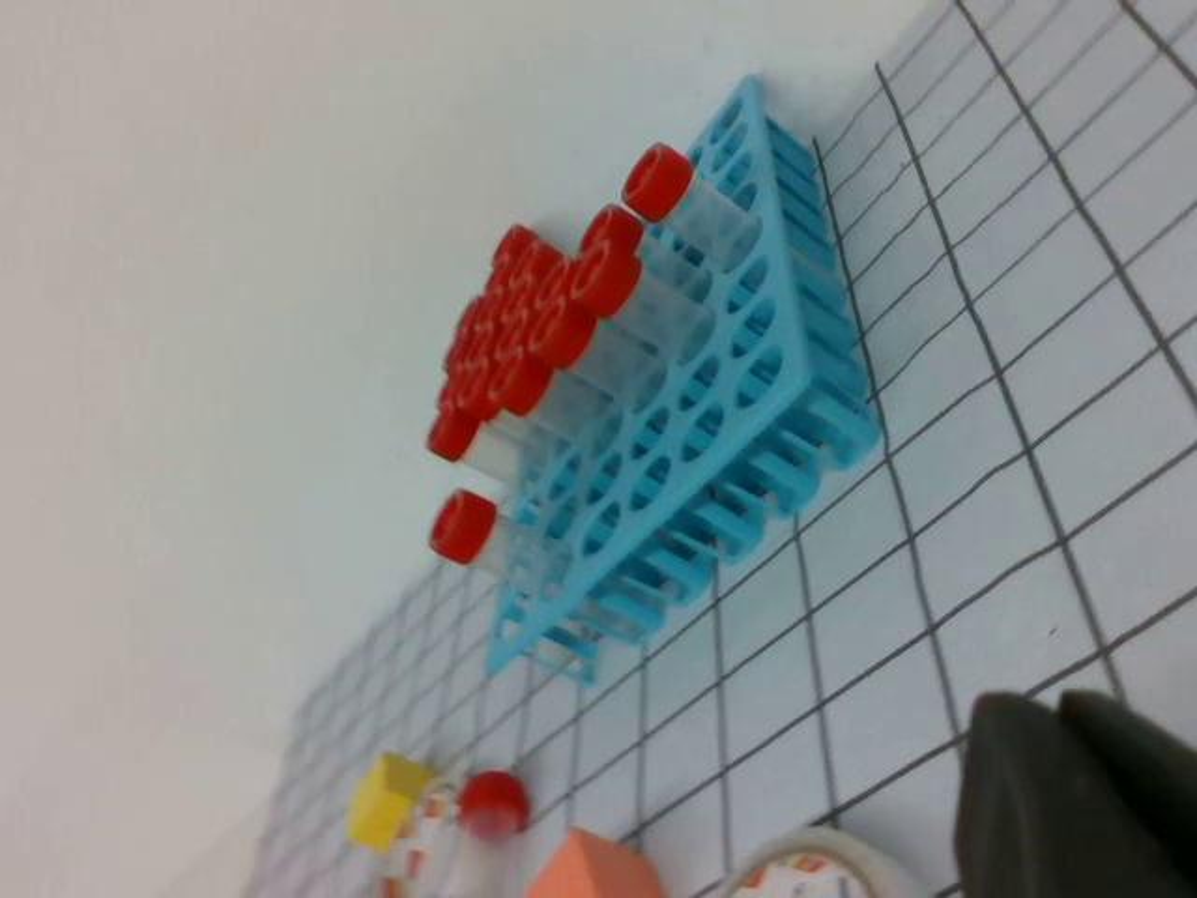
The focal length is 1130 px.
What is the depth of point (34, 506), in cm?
77.4
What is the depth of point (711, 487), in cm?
42.0
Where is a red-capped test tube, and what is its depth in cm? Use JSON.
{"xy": [666, 191], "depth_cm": 44.2}
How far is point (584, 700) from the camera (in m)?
0.49
